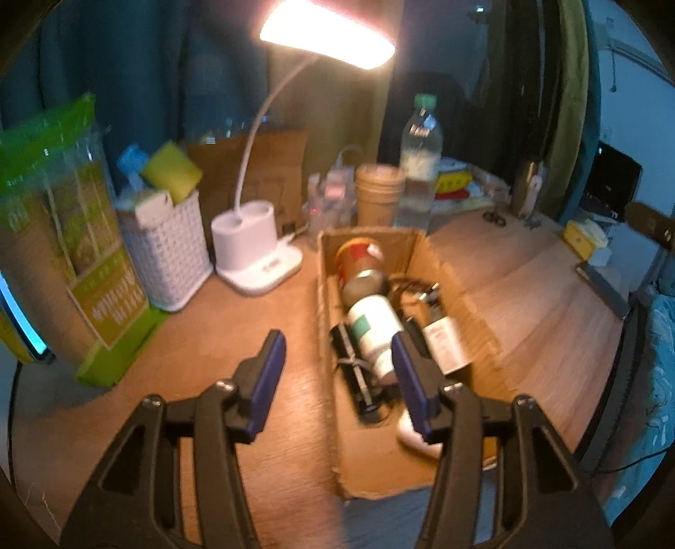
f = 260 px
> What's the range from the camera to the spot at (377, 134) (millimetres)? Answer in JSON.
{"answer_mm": 466}
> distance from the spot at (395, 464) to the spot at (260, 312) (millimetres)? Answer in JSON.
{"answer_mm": 207}
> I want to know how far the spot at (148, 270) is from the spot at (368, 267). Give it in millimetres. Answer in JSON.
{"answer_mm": 237}
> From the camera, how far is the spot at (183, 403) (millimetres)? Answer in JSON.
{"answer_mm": 70}
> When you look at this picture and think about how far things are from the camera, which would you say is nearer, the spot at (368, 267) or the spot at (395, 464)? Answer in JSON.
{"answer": "spot at (395, 464)"}
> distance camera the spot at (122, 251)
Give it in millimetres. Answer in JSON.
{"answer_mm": 184}
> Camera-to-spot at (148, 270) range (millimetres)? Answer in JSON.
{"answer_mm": 226}
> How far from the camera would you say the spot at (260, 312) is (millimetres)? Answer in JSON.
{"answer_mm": 279}
